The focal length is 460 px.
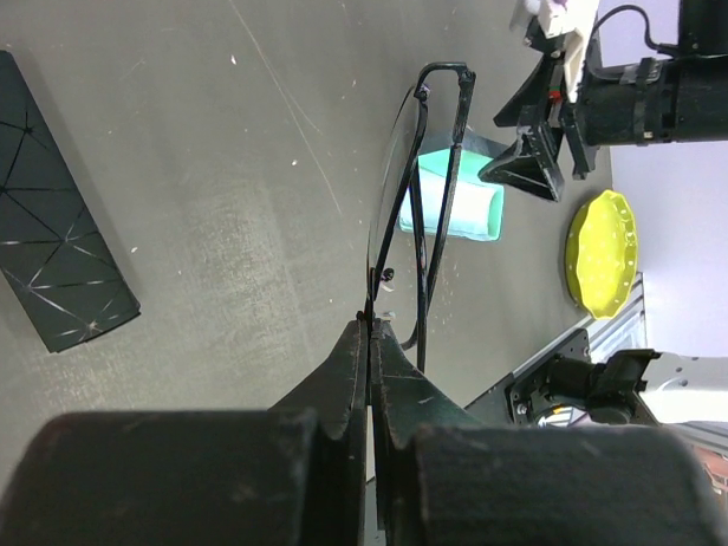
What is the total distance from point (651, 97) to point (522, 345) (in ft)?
1.229

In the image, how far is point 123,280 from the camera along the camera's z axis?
29.2 centimetres

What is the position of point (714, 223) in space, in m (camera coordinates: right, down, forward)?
(0.543, -0.076, 0.703)

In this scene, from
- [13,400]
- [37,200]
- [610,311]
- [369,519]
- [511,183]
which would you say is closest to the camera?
[369,519]

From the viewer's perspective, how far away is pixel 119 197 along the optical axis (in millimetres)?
311

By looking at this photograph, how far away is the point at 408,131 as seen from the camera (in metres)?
0.464

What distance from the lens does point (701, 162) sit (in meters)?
0.683

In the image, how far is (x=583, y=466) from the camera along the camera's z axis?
0.031 meters

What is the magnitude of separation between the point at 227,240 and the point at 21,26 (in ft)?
0.581

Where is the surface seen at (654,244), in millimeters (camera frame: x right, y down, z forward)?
(498, -50, 781)

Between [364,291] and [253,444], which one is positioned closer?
[253,444]

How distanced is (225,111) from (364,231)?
161 millimetres

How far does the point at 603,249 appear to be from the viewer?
714mm

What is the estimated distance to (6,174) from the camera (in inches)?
9.72

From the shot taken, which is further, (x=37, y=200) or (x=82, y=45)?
(x=82, y=45)

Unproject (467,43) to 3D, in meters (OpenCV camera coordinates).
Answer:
(0.114, -0.254, 0.506)

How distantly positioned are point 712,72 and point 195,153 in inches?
13.74

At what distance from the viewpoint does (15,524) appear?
0.030 metres

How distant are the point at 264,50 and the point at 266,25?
20 millimetres

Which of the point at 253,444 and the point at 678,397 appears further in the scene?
the point at 678,397

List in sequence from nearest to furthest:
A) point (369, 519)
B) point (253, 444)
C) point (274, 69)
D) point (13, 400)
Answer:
point (253, 444) < point (369, 519) < point (13, 400) < point (274, 69)

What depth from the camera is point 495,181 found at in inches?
16.83

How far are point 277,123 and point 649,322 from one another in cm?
79.1
